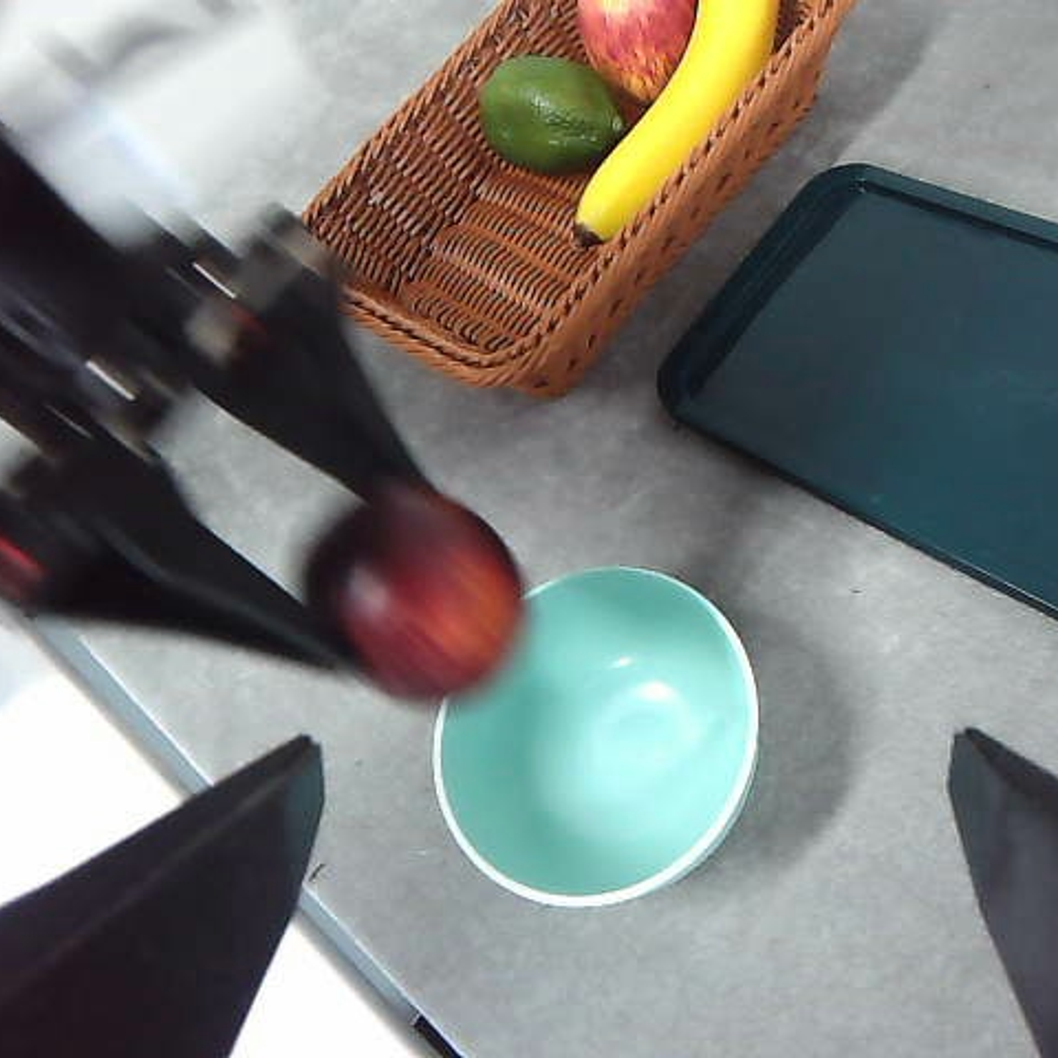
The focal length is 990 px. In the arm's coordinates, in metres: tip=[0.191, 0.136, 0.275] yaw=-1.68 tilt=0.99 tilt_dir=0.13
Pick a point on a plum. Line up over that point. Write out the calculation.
Plum: pixel (415, 594)
Spot straight below the gripper: (896, 1019)
Offset right in the image ≈ -0.076 m
Offset up in the image ≈ 0.068 m
Image right, in the arm's axes = (cos(yaw), sin(yaw)) = (cos(-1.68), sin(-1.68)) = (-0.109, -0.994)
Image up, in the arm's axes = (-sin(yaw), cos(yaw)) = (0.994, -0.109)
Move = offset right × image right + offset up × image up = -0.076 × (-0.109, -0.994) + 0.068 × (0.994, -0.109) = (0.076, 0.068) m
Target = tip + move = (0.191, 0.136) + (0.076, 0.068) = (0.267, 0.204) m
Length of the move = √(0.076² + 0.068²) = 0.102 m
Already lined up (within 0.02 m)? 0.102 ≥ 0.02, so no
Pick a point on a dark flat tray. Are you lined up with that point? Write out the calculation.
Dark flat tray: pixel (1017, 408)
Spot straight below the gripper: (896, 1019)
Offset right in the image ≈ 0.081 m
Offset up in the image ≈ 0.220 m
Image right, in the arm's axes = (cos(yaw), sin(yaw)) = (cos(-1.68), sin(-1.68)) = (-0.109, -0.994)
Image up, in the arm's axes = (-sin(yaw), cos(yaw)) = (0.994, -0.109)
Move = offset right × image right + offset up × image up = 0.081 × (-0.109, -0.994) + 0.220 × (0.994, -0.109) = (0.210, -0.104) m
Target = tip + move = (0.191, 0.136) + (0.210, -0.104) = (0.401, 0.032) m
Length of the move = √(0.210² + (-0.104)²) = 0.234 m
Lined up (within 0.02 m)? 0.234 ≥ 0.02, so no
